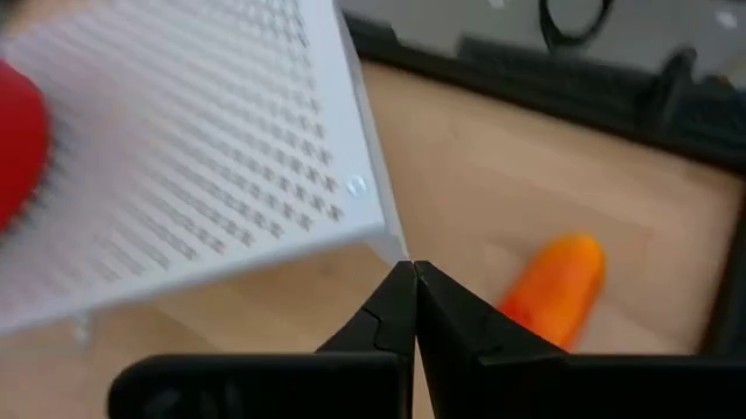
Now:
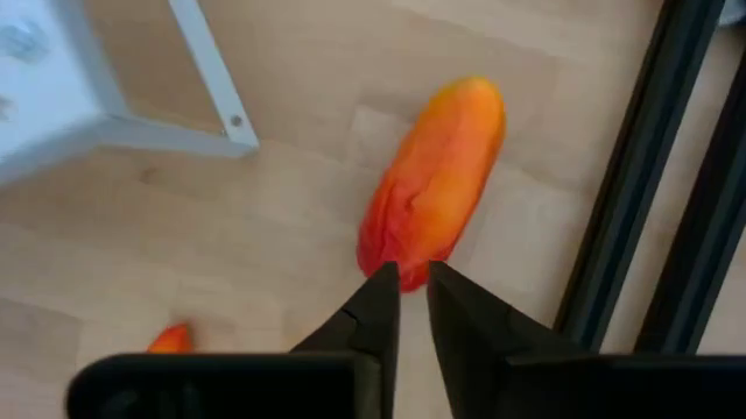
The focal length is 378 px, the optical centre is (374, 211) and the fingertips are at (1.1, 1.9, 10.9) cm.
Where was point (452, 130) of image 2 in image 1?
[563, 266]
